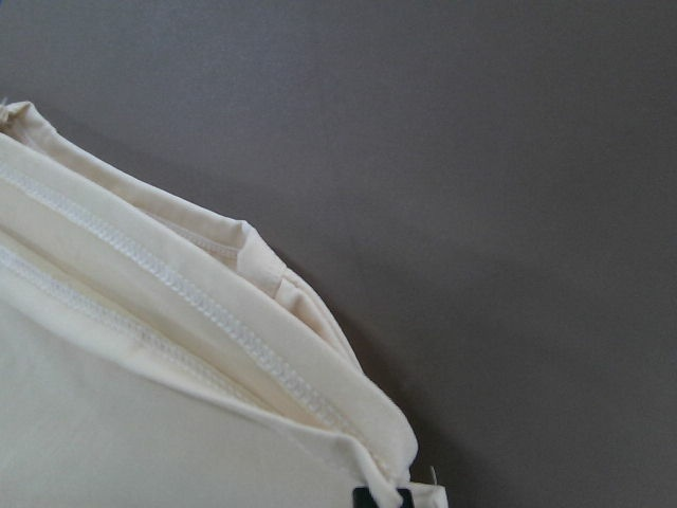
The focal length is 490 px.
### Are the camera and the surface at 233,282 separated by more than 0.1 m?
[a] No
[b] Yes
b

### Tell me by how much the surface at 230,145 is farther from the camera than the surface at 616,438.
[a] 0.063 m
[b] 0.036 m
b

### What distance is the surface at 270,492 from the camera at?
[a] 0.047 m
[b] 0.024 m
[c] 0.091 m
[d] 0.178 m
d

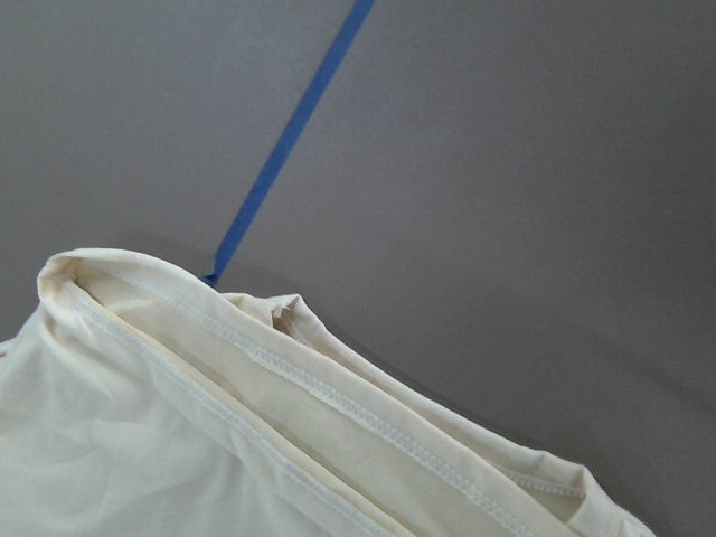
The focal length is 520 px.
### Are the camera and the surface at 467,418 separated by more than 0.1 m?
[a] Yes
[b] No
a

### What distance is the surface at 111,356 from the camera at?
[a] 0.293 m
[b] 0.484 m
a

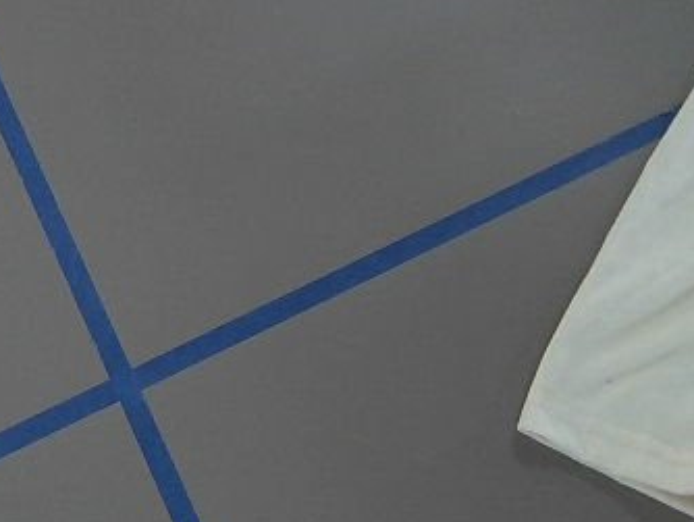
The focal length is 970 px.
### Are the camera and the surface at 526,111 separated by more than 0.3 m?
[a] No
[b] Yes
b

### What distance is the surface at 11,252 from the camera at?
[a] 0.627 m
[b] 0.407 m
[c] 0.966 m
b

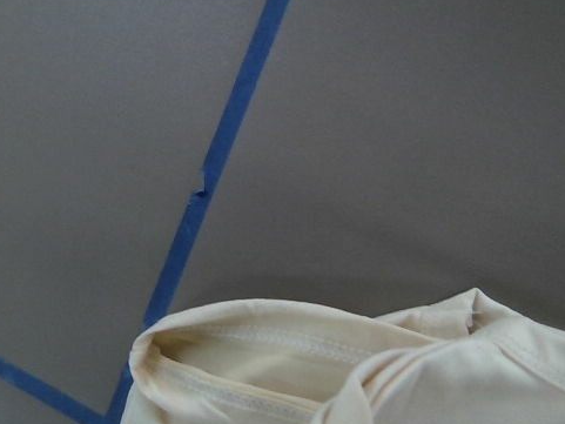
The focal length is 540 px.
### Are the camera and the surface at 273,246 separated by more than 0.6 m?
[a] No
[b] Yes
a

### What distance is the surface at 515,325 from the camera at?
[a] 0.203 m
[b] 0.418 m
a

